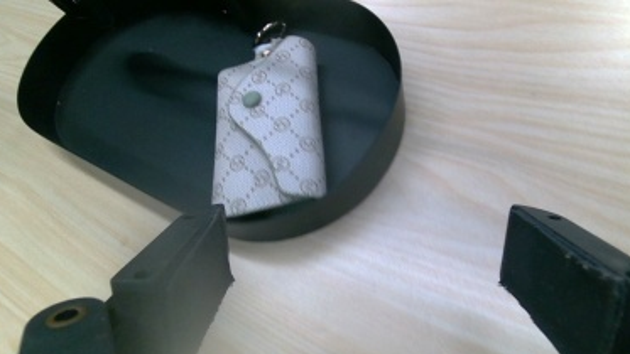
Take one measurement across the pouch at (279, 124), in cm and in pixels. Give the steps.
True span ≈ 5.9 cm
Edge pixels: (217, 130), (320, 121)
Span in the image = √((320 − 217)² + (130 − 121)²) = 103 px
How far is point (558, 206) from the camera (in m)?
0.164
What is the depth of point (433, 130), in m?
0.196
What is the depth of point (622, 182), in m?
0.161
